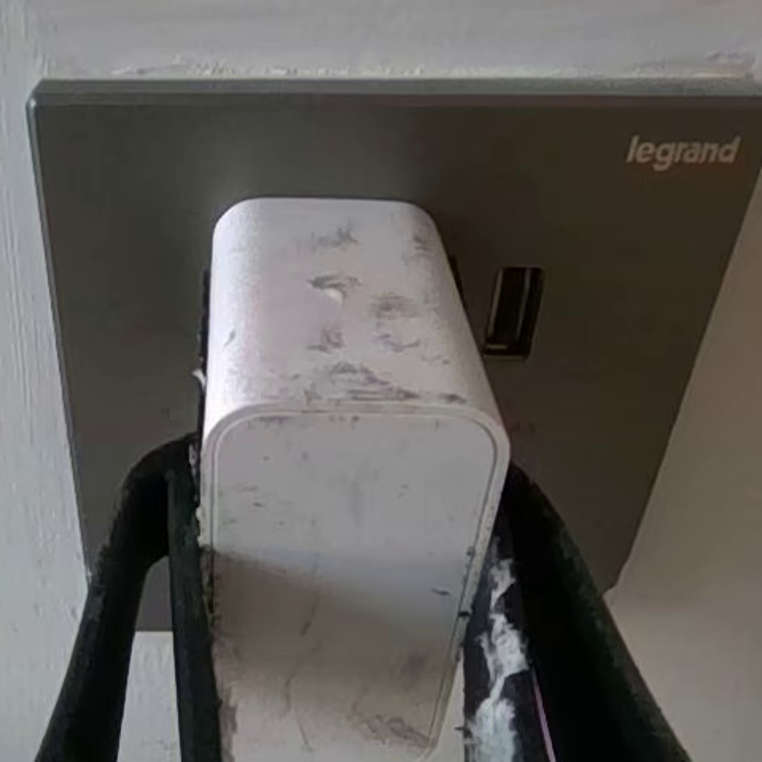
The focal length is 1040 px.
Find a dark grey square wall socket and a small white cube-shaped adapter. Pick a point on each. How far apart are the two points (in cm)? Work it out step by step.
Dark grey square wall socket: at (578, 178), depth ≈ 13.4 cm
Small white cube-shaped adapter: at (352, 430), depth ≈ 10.1 cm
Gap in the image plane ≈ 4.8 cm
Depth gap = 13.4 − 10.1 = 3.3 cm
Distance = √(gap in the image plane² + depth gap²) = √(4.8² + 3.3²) = 5.8 cm
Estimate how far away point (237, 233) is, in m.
0.129
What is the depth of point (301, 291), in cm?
11.7
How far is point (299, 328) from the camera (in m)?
0.111
